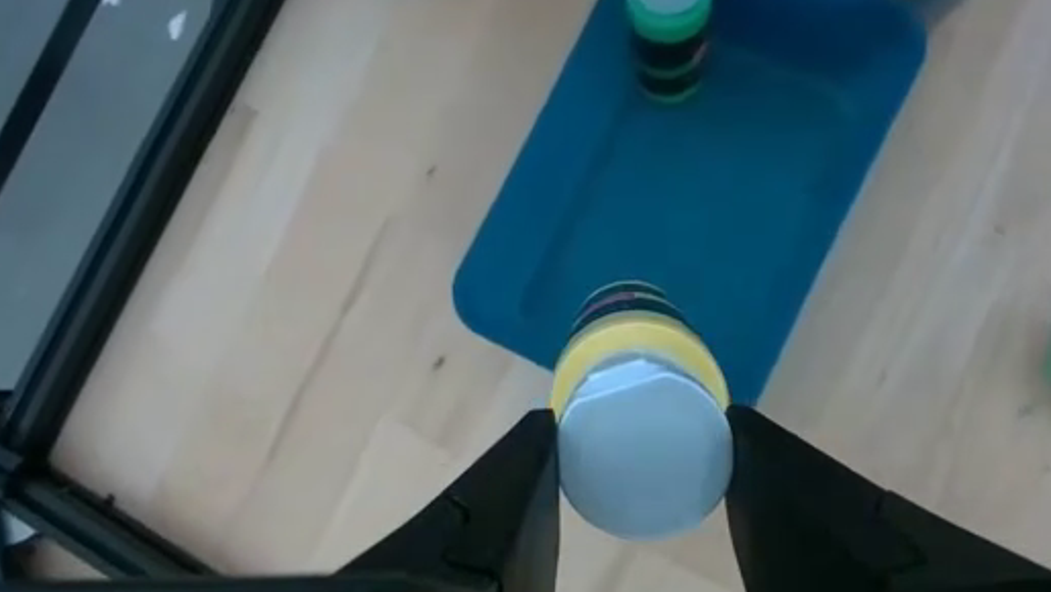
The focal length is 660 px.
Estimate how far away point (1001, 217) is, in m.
0.299
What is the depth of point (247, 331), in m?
0.344
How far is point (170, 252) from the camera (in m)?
0.355
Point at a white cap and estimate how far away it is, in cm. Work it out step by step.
Location: (643, 439)
Edges: (644, 358), (644, 537)
Size in the image = 537 − 358 = 179 px
Real size ≈ 2.5 cm
Distance = focal length × real size / size in the image = 660 × 2.5 / 179 = 9.2 cm
